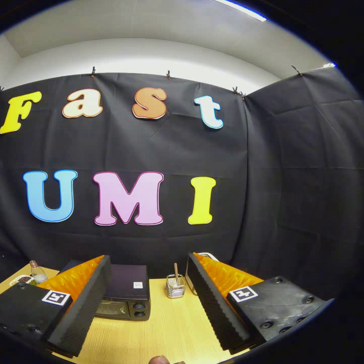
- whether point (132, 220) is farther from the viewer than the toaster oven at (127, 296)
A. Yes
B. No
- A.
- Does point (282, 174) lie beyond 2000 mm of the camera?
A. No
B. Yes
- A.
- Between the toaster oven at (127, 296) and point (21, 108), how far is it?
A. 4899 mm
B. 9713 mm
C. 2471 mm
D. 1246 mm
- D.
